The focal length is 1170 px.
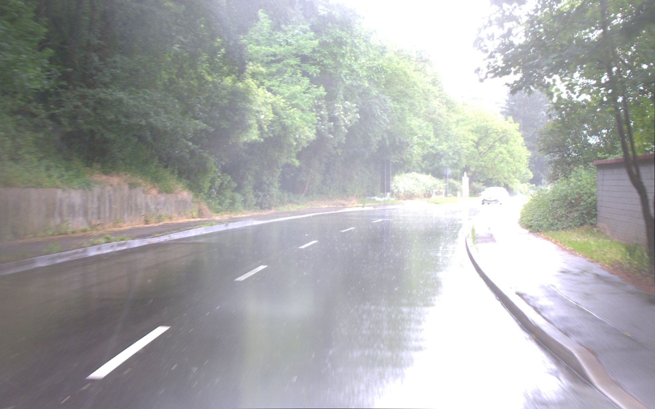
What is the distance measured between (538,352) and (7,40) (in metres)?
11.8

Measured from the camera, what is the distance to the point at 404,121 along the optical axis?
2820 inches

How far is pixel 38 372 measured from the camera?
29.7ft

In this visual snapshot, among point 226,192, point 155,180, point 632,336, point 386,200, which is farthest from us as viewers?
point 386,200

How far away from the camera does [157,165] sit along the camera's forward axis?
37596 mm

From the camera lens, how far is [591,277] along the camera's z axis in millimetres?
16758

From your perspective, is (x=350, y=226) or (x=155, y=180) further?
(x=350, y=226)

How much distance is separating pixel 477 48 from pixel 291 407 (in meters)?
10.1

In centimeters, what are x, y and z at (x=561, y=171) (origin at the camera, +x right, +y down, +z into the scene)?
(723, -89, 3589)

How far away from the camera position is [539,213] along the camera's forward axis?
3411 centimetres

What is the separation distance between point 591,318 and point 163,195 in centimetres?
2498

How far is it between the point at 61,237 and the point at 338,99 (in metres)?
36.8

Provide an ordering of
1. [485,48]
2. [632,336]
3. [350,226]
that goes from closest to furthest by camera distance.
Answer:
[632,336] → [485,48] → [350,226]

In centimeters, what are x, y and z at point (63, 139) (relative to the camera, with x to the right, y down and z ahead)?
(-667, -155, 2979)

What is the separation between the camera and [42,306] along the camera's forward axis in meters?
26.1

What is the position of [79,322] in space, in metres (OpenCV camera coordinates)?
(-6.93, 3.41, 32.96)

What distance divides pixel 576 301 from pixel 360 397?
6.19 metres

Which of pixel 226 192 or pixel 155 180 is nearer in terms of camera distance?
pixel 155 180

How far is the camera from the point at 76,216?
28125 mm

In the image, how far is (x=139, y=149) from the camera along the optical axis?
113ft

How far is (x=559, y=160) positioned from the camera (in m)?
40.2

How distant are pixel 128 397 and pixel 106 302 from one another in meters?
25.8

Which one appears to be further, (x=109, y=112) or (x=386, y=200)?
(x=386, y=200)
